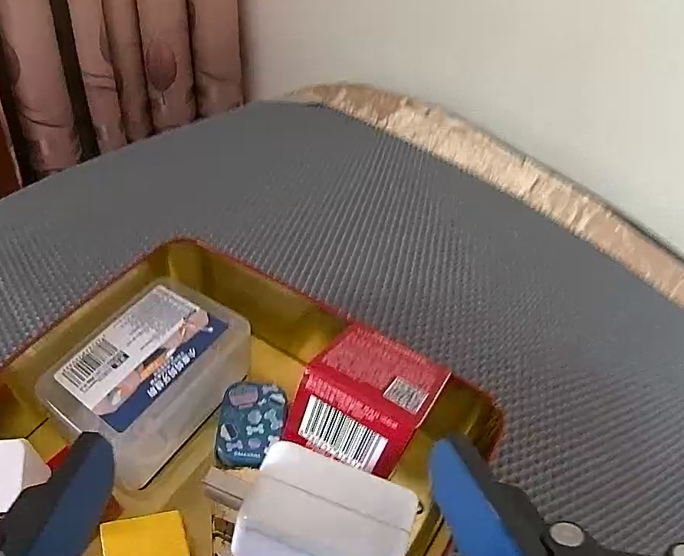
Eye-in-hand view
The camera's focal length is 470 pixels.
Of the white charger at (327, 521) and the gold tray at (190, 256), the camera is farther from the gold tray.
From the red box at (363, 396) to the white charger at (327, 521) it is 47 mm.
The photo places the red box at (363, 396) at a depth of 153 mm.
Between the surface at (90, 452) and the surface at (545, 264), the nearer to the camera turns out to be the surface at (90, 452).
